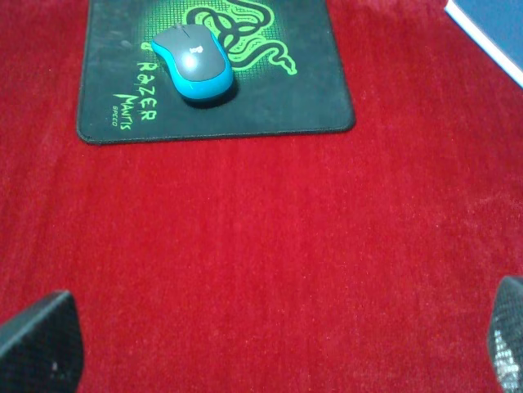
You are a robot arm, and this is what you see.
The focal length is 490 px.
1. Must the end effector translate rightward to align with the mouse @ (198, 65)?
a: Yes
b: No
b
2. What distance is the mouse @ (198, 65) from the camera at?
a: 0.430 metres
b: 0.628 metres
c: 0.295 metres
a
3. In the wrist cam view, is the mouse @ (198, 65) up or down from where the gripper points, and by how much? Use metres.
0.014 metres up
